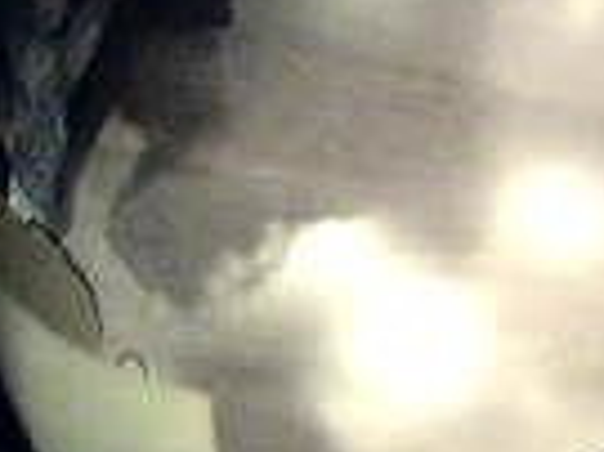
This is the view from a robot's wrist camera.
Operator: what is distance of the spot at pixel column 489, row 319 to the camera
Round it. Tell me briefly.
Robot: Close to 0.18 metres.
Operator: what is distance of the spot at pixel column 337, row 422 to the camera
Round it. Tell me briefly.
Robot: Close to 0.22 metres.
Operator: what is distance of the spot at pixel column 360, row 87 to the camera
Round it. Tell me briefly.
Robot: Close to 0.17 metres.
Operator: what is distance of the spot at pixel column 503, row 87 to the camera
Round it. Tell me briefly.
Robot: Close to 0.15 metres.
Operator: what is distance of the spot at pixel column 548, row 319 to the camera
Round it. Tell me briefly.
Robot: Close to 0.18 metres.
